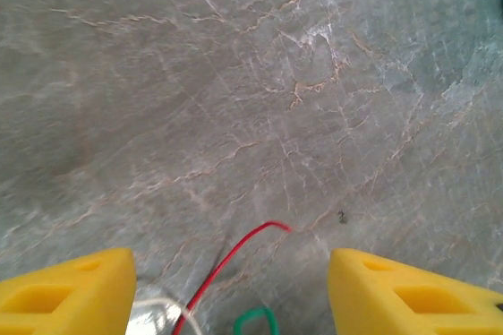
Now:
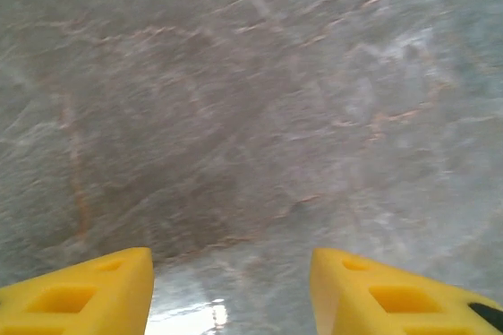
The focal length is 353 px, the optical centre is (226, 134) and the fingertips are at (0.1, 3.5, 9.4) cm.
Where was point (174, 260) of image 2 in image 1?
[152, 187]
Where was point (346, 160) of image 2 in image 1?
[277, 117]
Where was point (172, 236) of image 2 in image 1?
[151, 169]
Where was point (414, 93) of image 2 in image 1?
[323, 70]
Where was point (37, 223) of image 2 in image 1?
[50, 156]
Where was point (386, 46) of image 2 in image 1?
[301, 35]
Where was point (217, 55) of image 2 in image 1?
[180, 38]
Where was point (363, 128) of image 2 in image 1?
[288, 94]
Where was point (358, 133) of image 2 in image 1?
[284, 97]
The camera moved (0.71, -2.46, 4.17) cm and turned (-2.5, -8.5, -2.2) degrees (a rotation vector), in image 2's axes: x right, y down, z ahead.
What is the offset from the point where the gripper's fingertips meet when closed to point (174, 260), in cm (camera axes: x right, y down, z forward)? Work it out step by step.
Match in image 1: (152, 187)
Lens distortion: small
Corrected for the turn = (152, 187) rotated by (2.5, 8.5, 2.2) degrees = (204, 169)
Parallax in y = 169 − 260 = -91 px
Pixels from centre = 169 − 134 = 35 px
Depth = (focal length × move down − pixels from centre × move ahead) / parallax = (353 × (-2.46) − 35 × 4.17) / (-91) = (-868.38 − 145.95) / (-91) = -1014.33 / (-91) = 11.1 cm
Right of the camera = (x − centre x) × depth / focal length = (174 − 226) × 11.1 / 353 = -1.6 cm
Down from the camera = (y − centre y) × depth / focal length = (260 − 134) × 11.1 / 353 = 4.0 cm
From the fingertips = (right, down, depth) − fingertips = (-1.6, 4.0, 11.1) − (0.1, 3.5, 9.4) = (-1.7, 0.5, 1.7) cm
Is that point where the fingertips would close? maybe
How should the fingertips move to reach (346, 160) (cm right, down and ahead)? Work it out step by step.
Match in image 1: (277, 117)
Lens distortion: small
Corrected for the turn = (277, 117) rotated by (2.5, 8.5, 2.2) degrees = (333, 104)
Parallax in y = 104 − 160 = -56 px
Pixels from centre = 104 − 134 = -30 px
Depth = (focal length × move down − pixels from centre × move ahead) / parallax = (353 × (-2.46) − (-30) × 4.17) / (-56) = (-868.38 − (-125.1)) / (-56) = -743.28 / (-56) = 13.3 cm
Right of the camera = (x − centre x) × depth / focal length = (346 − 226) × 13.3 / 353 = 4.5 cm
Down from the camera = (y − centre y) × depth / focal length = (160 − 134) × 13.3 / 353 = 1.0 cm
From the fingertips = (right, down, depth) − fingertips = (4.5, 1.0, 13.3) − (0.1, 3.5, 9.4) = (4.4, -2.5, 3.9) cm
Is that point where the fingertips would close? no
